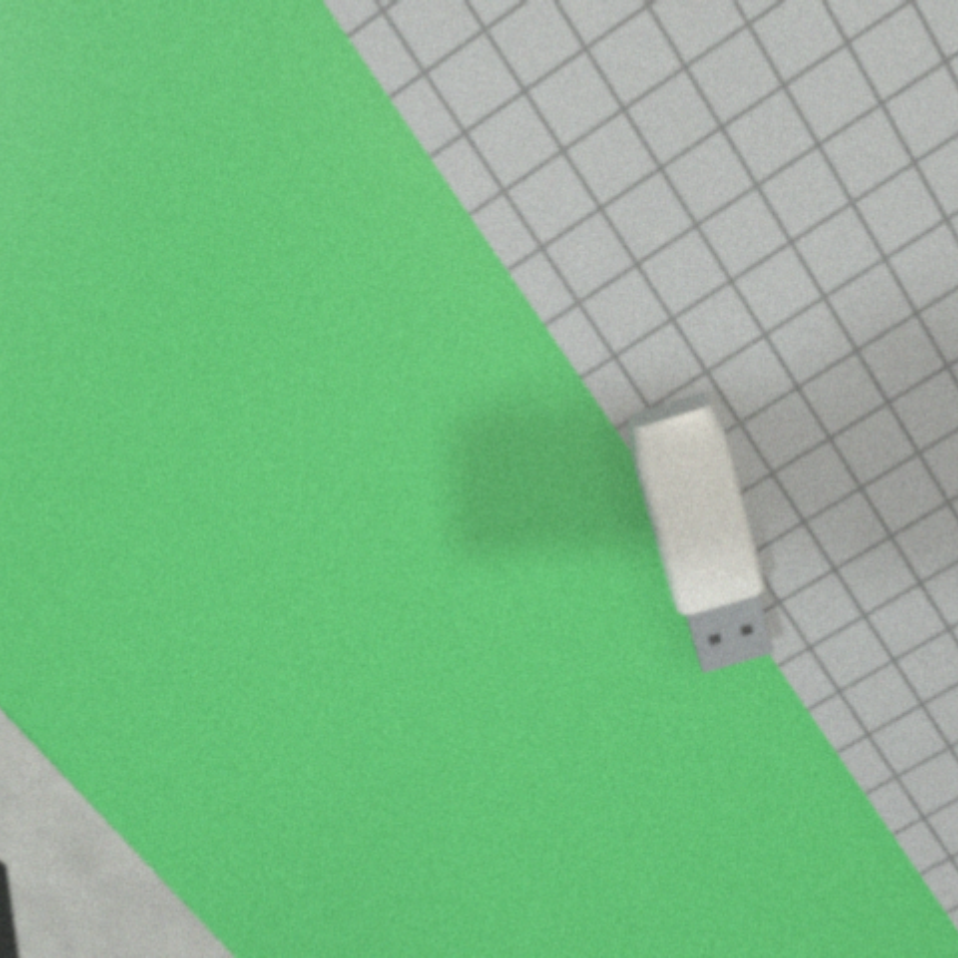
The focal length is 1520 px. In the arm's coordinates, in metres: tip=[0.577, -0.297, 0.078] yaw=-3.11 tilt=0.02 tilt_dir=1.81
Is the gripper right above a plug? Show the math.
Plug: at (701, 529)
Spot straight below the gripper: (453, 508)
Error right in the image ≈ 0.038 m
Error up in the image ≈ -0.001 m
Image right, in the arm's axes = (cos(yaw), sin(yaw)) = (cos(-3.11), sin(-3.11)) = (-1.000, -0.032)
Image up, in the arm's axes = (-sin(yaw), cos(yaw)) = (0.032, -1.000)
Move = error right * image right + error up * image up = 0.038 * (-1.000, -0.032) + (-0.001) * (0.032, -1.000) = (-0.038, 0.000) m
Target = tip + move = (0.577, -0.297) + (-0.038, 0.000) = (0.539, -0.297) m
Length of the move = sqrt((-0.038)^2 + 0.000^2) = 0.038 m
Lined up (within 0.02 m)? 0.038 >= 0.02, so no
